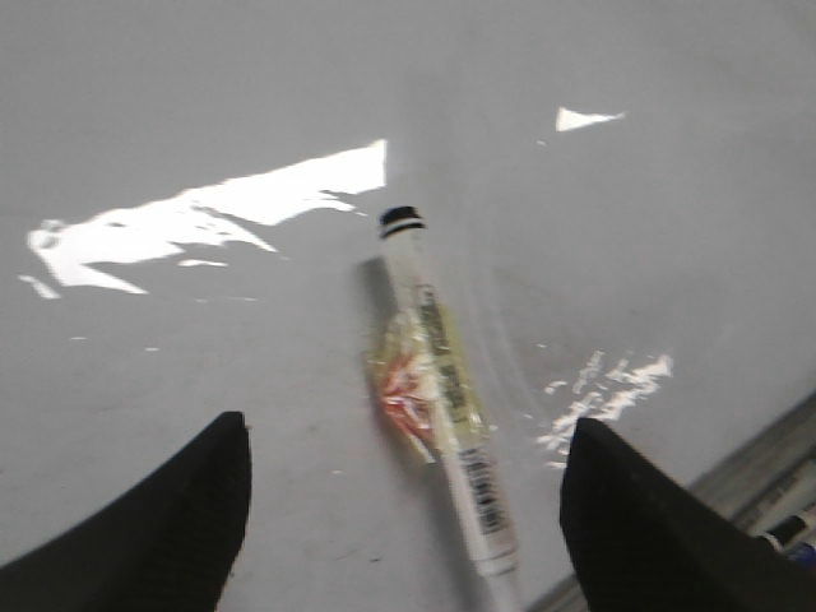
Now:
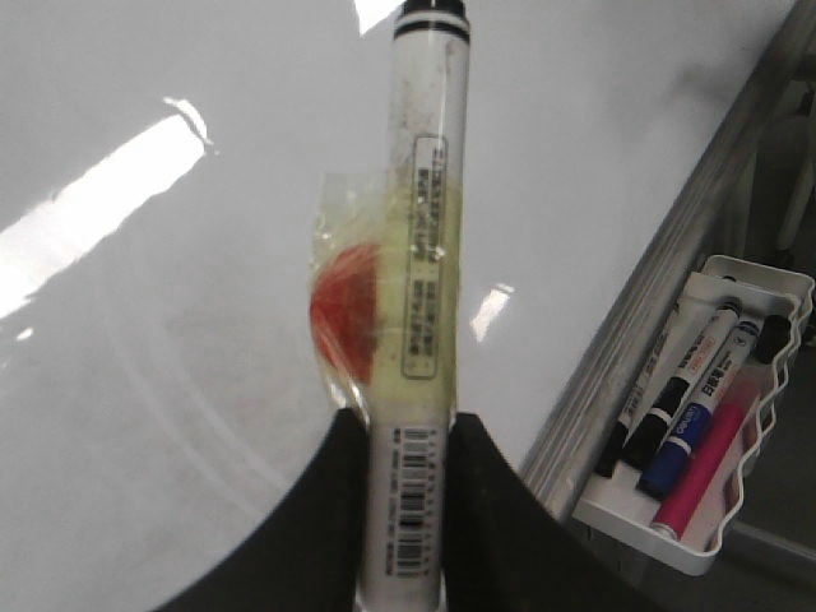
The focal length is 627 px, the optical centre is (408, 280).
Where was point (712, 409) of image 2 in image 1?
out of view
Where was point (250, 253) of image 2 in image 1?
[553, 244]
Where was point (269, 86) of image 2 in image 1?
[595, 138]
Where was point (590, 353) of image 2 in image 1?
[770, 428]
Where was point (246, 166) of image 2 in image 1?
[566, 186]
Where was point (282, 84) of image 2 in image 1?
[604, 140]
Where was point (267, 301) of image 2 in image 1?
[554, 281]
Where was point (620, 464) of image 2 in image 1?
hidden
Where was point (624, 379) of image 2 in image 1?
[793, 458]
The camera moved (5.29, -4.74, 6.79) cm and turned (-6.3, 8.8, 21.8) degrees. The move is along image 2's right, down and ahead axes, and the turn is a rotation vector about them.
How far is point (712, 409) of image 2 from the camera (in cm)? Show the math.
In image 1: out of view, so can't triangulate
Estimated depth ≈ 38.0 cm
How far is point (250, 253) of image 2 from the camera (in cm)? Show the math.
In image 1: (553, 244)
Lens distortion: small
Without the rotation = (553, 244) rotated by (6.3, -8.8, -21.8) degrees = (422, 144)
Parallax in x = 422 - 250 = 172 px
Pixels from centre = 422 - 408 = 14 px
Depth = (focal length · move right - pixels from centre · move ahead) / parallax = (627 · 5.29 - 14 · 6.79) / 172 = (3316.83 - 95.06) / 172 = 3221.77 / 172 = 18.7 cm
